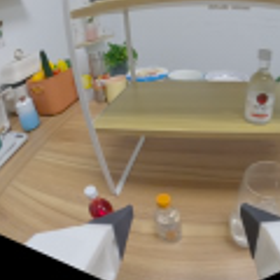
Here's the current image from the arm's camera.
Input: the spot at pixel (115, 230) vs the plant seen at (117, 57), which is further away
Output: plant seen at (117, 57)
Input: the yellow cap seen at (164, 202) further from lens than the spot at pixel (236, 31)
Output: no
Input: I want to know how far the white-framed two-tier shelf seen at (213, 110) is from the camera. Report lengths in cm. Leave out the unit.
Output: 29.0
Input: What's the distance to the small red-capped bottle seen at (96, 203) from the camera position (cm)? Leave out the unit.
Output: 29.0
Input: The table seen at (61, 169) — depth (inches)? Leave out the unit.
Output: 19.0
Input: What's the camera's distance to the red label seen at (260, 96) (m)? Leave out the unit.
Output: 0.215
